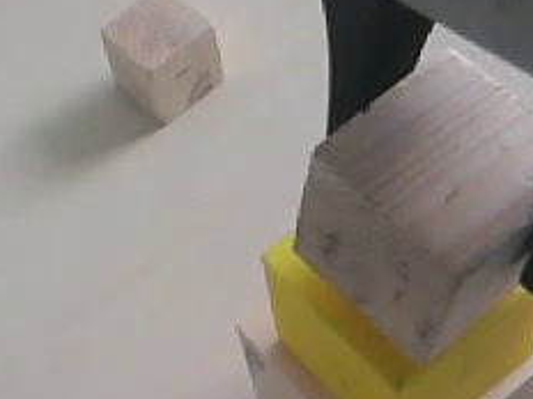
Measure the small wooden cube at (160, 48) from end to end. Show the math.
True size: about 5.3 cm
Endpoints: (130, 10), (199, 99)
Apparent size = sqrt((199 - 130)^2 + (99 - 10)^2) = 113 px
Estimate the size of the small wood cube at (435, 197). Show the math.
True size: about 6.4 cm
Endpoints: (345, 294), (523, 105)
Apparent size = sqrt((523 - 345)^2 + (294 - 105)^2) = 260 px
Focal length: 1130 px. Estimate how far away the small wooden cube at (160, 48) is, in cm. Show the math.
Depth = focal length * true size / apparent size = 1130 * 5.3 / 113 = 53.0 cm
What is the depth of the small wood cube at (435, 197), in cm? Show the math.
Depth = focal length * true size / apparent size = 1130 * 6.4 / 260 = 27.8 cm
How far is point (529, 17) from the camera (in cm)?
18.9
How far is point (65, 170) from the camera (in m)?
0.542
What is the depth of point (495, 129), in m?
0.270
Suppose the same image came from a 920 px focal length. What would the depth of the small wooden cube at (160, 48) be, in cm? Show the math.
Depth = focal length * true size / apparent size = 920 * 5.3 / 113 = 43.2 cm
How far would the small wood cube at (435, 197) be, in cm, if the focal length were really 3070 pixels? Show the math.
Depth = focal length * true size / apparent size = 3070 * 6.4 / 260 = 75.6 cm
